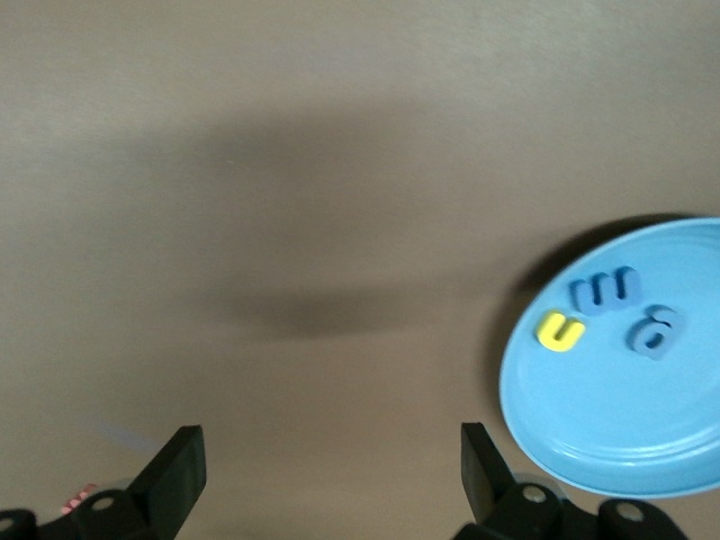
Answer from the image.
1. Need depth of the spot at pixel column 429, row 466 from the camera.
Around 12.9 inches.
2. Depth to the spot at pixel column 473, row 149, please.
Around 9.5 inches.
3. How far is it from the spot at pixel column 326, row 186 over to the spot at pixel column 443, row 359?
Around 5.4 inches.
